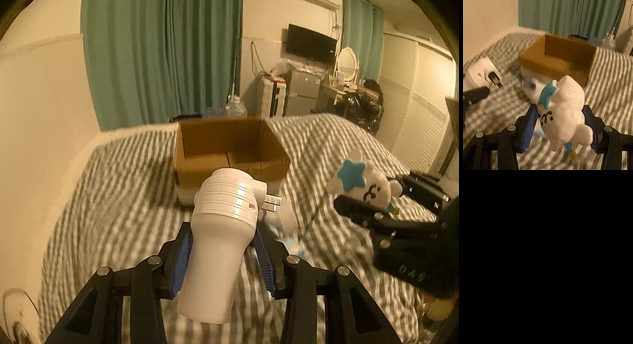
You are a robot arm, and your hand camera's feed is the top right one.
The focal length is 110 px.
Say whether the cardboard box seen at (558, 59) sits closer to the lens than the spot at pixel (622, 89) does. no
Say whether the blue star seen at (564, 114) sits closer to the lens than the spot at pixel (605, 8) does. yes
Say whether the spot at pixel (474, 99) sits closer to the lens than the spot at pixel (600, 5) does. yes
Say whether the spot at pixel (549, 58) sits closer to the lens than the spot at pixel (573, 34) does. yes
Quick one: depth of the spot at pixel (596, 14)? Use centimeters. 175.8
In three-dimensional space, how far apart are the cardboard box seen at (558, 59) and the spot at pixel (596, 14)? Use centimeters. 200.4
